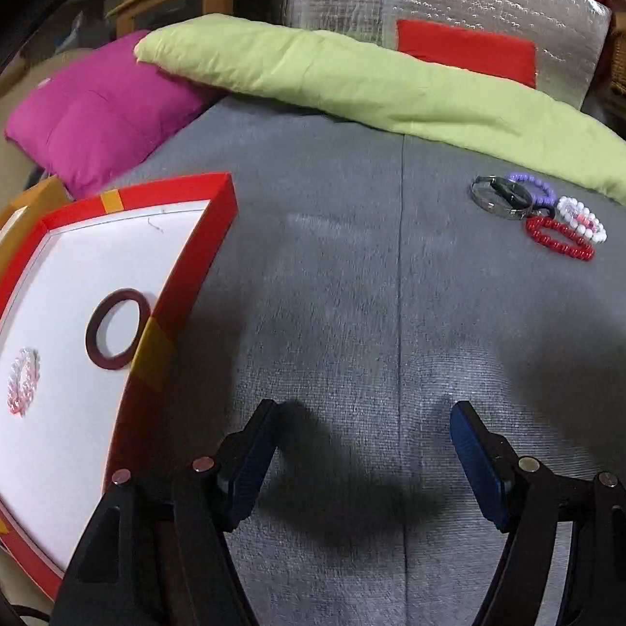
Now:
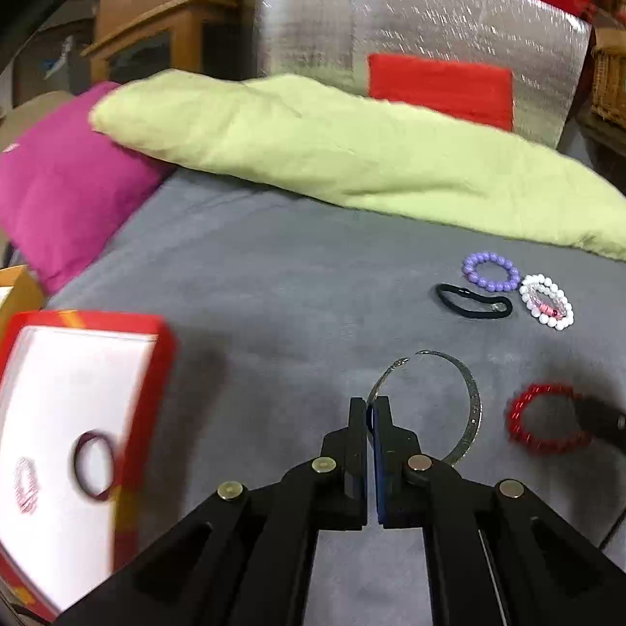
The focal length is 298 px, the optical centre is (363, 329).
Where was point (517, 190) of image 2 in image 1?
[546, 135]
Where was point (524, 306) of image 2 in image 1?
[562, 218]
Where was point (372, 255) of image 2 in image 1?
[423, 163]
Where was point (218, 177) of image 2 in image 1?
[264, 102]
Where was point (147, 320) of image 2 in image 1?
[210, 178]
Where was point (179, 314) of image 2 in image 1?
hidden
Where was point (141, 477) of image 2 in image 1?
[179, 328]
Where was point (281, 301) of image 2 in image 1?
[342, 184]
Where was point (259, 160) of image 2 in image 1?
[313, 82]
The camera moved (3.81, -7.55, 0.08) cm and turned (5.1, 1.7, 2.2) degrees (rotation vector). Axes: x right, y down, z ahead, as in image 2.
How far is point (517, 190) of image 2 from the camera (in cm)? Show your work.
In image 1: (546, 135)
Lens distortion: too large to triangulate
Depth ≈ 33.4 cm
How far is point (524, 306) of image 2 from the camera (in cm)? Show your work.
In image 1: (562, 218)
Lens distortion: too large to triangulate
Depth ≈ 25.5 cm
